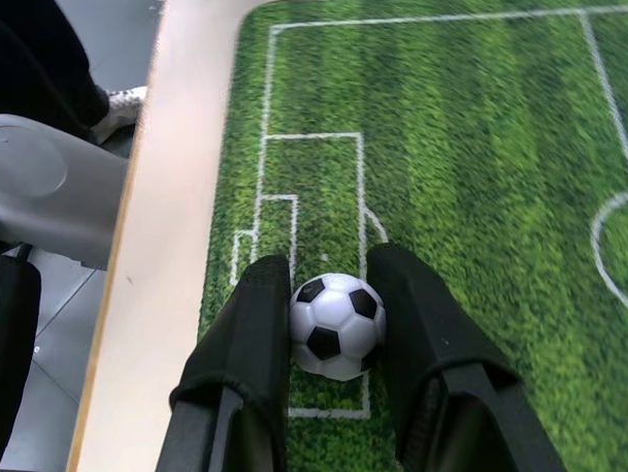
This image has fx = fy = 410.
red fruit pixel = Not in view
